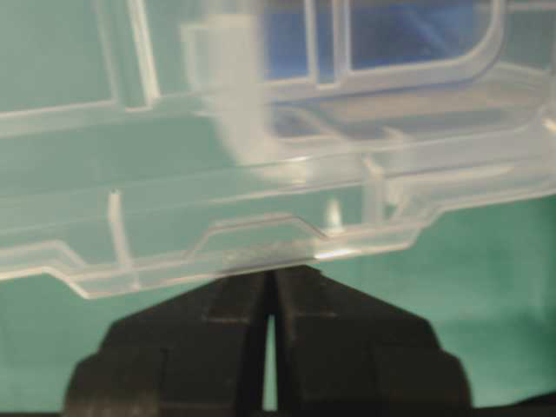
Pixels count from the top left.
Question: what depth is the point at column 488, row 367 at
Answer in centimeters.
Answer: Approx. 41.5 cm

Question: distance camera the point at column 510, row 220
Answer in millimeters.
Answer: Approx. 385 mm

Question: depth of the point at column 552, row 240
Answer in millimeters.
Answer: Approx. 392 mm

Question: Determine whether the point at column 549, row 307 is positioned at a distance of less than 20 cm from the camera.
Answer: No

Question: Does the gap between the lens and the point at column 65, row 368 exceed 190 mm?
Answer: Yes

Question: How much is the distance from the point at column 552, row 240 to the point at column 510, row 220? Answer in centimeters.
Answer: Approx. 3.6 cm

